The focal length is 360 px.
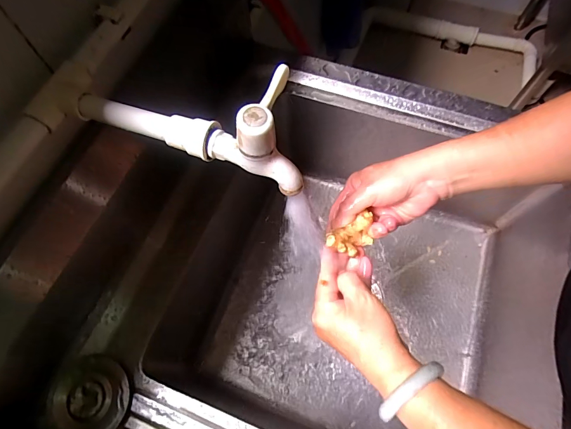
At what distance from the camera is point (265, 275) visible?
69.2 centimetres

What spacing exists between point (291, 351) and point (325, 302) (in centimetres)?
33.0

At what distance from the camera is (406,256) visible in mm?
696

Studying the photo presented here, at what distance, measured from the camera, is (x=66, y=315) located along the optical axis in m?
0.400

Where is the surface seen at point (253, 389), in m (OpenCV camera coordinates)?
(-0.054, 0.297, 0.602)

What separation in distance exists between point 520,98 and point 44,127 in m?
1.763

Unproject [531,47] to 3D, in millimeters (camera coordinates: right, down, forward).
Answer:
(1284, -871, 1851)

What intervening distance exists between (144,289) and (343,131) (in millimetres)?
412

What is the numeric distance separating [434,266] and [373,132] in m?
0.295

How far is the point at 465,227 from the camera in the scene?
0.714 meters

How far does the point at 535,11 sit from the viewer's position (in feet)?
6.756

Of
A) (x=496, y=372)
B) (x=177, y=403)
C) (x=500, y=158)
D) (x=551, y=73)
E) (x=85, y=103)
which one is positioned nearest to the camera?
(x=85, y=103)

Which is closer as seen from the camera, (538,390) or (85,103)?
(85,103)

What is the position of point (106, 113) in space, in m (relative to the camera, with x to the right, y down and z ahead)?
(-0.149, -0.084, 0.296)

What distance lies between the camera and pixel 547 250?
0.529 metres

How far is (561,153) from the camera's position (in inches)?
13.07

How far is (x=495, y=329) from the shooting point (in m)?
0.598

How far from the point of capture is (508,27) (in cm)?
214.0

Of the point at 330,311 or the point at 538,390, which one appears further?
the point at 538,390

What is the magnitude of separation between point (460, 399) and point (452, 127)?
1.325 feet

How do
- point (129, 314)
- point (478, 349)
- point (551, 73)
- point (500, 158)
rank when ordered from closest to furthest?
point (500, 158), point (129, 314), point (478, 349), point (551, 73)

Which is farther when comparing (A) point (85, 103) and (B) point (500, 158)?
(B) point (500, 158)

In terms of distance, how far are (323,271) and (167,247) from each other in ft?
0.731
